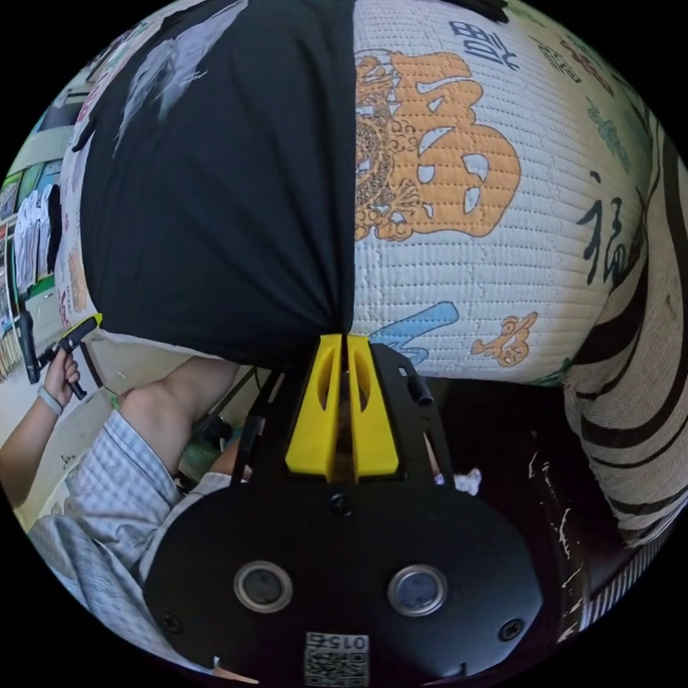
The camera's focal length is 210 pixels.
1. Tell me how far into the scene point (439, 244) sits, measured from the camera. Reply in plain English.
From the viewpoint of this photo, point (439, 244) is 12.4 cm away.
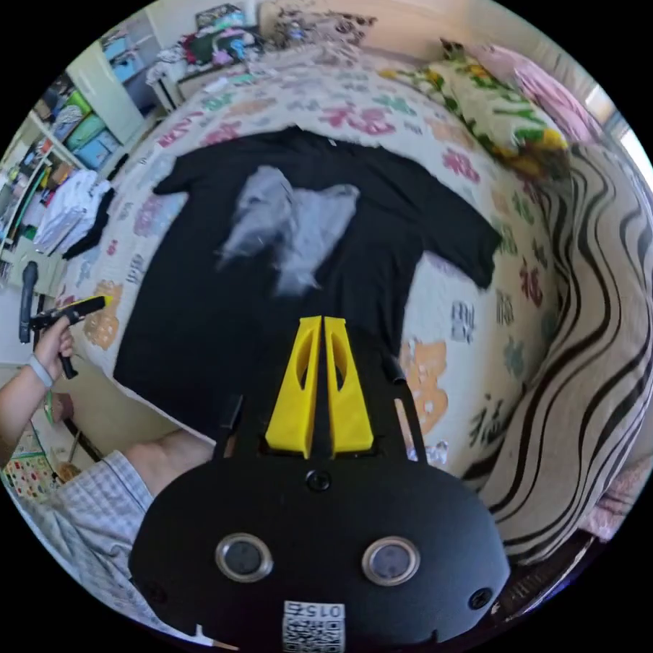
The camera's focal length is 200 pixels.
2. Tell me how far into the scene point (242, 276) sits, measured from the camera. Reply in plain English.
From the viewpoint of this photo, point (242, 276) is 32.0 cm away.
